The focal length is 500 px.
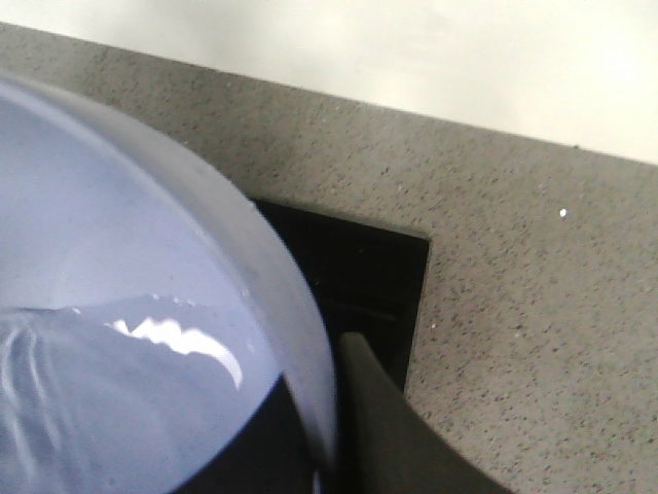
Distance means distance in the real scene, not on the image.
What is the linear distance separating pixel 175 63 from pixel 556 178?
0.331 metres

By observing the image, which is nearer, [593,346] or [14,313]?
[14,313]

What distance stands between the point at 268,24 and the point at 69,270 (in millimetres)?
267

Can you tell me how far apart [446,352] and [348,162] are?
0.540 feet

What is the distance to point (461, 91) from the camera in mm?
393

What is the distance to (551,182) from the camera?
15.93 inches

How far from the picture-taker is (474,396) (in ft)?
1.125

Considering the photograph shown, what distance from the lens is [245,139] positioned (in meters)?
0.409

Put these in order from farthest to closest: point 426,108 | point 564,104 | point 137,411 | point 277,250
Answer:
1. point 426,108
2. point 564,104
3. point 137,411
4. point 277,250

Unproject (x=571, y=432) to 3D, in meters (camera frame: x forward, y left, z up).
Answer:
(0.335, -0.157, -0.129)

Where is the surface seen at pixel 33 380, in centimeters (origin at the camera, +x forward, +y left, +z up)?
(16.0, 9.4, -4.5)

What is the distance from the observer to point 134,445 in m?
0.152

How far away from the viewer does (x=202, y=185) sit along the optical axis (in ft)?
0.355

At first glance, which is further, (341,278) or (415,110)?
(415,110)

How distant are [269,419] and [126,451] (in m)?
0.097

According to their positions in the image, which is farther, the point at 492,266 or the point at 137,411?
the point at 492,266

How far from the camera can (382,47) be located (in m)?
0.365

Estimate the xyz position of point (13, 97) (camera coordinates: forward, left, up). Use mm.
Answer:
(130, 82, 36)

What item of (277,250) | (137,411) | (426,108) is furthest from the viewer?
(426,108)

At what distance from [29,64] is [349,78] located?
27.2cm

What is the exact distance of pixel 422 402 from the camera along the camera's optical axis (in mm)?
341

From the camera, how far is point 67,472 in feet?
0.504

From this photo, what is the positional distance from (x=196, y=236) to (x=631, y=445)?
352 mm
